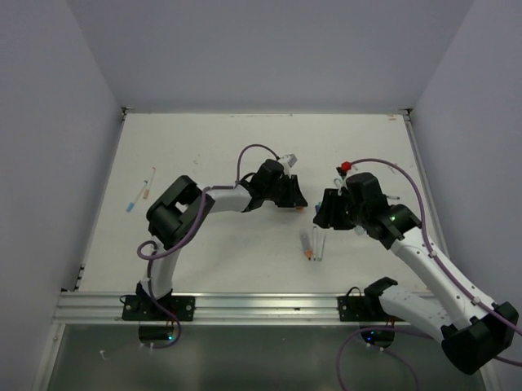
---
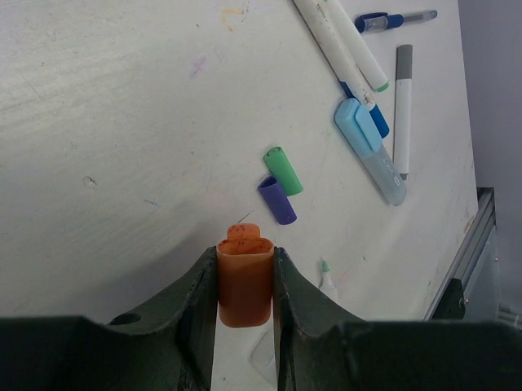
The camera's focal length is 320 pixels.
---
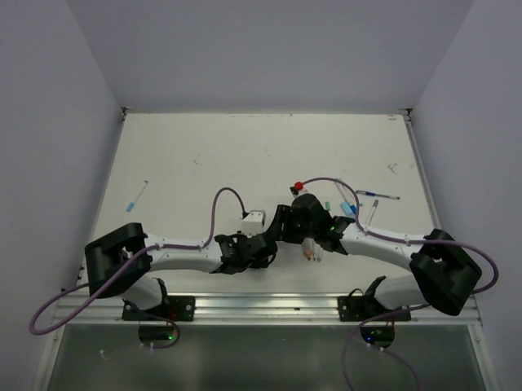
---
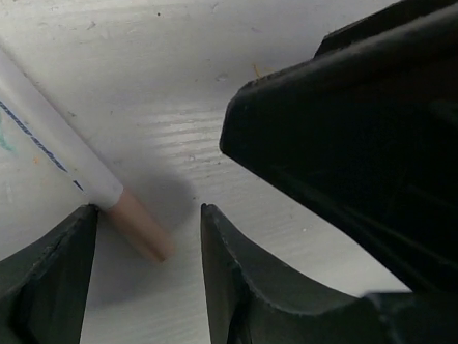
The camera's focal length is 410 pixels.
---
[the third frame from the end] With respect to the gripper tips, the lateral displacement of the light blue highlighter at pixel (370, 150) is 0.089 meters to the right.
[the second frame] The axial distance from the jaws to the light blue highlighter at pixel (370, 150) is 0.108 meters.
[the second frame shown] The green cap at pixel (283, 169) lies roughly 0.061 meters from the fingertips.
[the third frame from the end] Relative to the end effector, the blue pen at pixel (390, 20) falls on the right.
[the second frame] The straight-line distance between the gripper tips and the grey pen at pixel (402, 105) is 0.222 meters.
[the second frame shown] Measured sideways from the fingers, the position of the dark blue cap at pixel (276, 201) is 0.015 meters to the right.
